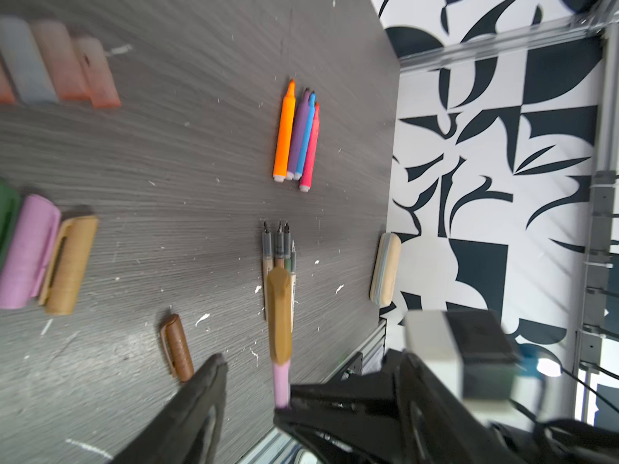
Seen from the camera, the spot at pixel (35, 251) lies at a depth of 147 mm.
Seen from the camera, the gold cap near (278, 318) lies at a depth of 137 mm.
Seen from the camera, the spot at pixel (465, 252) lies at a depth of 700 mm.
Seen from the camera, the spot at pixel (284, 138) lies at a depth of 316 mm.
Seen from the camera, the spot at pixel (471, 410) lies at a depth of 128 mm.
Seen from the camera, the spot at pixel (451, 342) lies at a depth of 124 mm.
